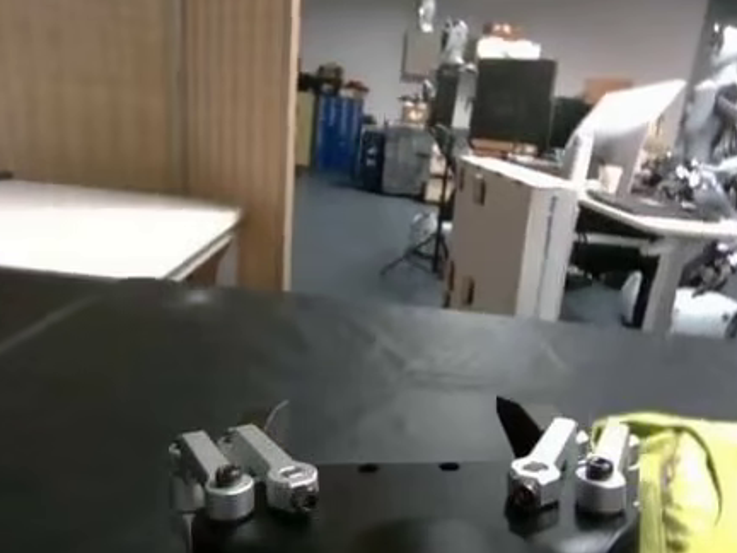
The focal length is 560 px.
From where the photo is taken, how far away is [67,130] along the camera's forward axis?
140.9 cm

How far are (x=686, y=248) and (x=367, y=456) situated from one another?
1.50 metres

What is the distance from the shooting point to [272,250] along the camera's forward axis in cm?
129.9

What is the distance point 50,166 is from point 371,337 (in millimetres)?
1197

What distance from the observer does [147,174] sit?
1441 millimetres

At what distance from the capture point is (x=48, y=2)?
133.1cm

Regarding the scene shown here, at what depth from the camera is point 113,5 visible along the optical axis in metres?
1.34

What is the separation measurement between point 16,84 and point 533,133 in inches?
69.90

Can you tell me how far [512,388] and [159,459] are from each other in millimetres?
313

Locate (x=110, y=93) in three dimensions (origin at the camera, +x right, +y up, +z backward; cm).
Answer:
(-64.2, 45.5, -139.4)

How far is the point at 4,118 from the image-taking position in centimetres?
139.3

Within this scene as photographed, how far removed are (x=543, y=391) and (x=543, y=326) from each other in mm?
172

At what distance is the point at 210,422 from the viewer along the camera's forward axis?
1.432 feet

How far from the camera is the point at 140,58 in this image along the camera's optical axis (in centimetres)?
137.7

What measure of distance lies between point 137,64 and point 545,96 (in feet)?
5.03

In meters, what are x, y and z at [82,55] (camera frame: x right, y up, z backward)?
(-0.697, 0.538, -1.368)

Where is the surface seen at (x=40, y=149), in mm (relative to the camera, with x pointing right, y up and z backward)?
(-827, 320, -1414)

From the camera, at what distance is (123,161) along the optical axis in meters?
1.43
